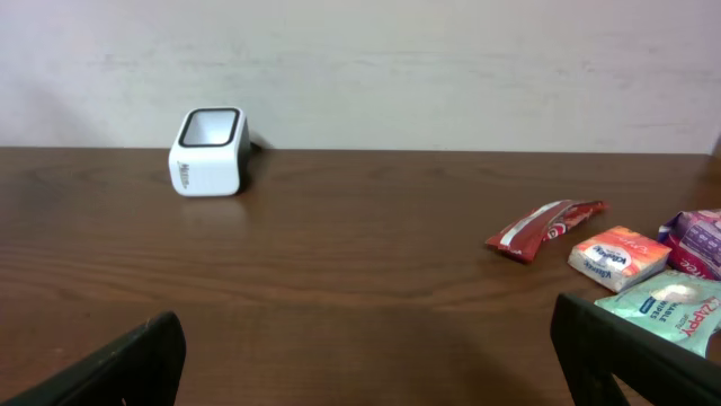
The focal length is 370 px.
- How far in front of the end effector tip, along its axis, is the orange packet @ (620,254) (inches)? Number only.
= 8.4
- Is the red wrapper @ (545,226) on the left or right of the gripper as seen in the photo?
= right
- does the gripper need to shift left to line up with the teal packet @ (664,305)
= no
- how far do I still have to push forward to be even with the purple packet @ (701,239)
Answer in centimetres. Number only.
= 21.7
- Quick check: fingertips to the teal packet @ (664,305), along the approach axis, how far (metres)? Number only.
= 0.147
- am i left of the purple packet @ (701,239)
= yes
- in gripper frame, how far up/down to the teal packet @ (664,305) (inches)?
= down: 4.5
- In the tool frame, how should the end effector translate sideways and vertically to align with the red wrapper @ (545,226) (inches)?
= right: 7.7, then down: 4.3
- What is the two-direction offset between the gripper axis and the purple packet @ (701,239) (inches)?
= right: 12.3, then down: 3.9
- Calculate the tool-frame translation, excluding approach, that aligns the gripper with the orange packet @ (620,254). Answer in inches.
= right: 9.5, then down: 4.4
